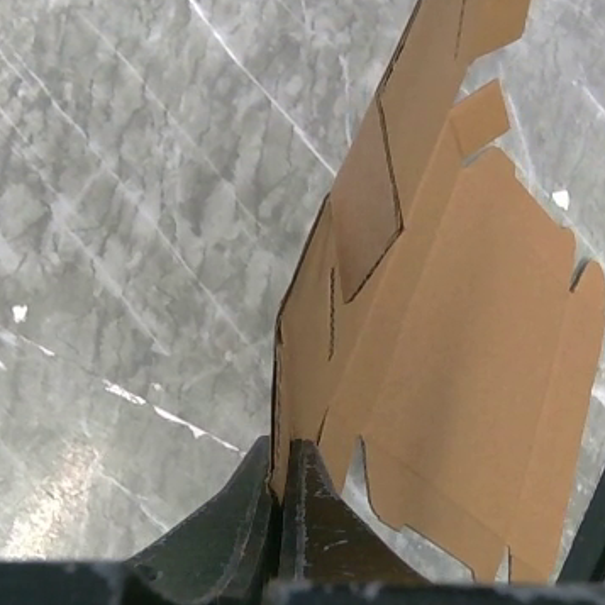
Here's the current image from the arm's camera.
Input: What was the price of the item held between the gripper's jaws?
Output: Cannot be determined from the photo
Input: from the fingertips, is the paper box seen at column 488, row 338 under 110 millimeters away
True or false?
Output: false
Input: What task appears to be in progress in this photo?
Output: Gripping a flattened cardboard piece
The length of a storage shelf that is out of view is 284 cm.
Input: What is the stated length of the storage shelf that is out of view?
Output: The stated length of the storage shelf is 284 cm.
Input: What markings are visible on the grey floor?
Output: The grey floor has mottled patches and pale, scratch-like streaks.
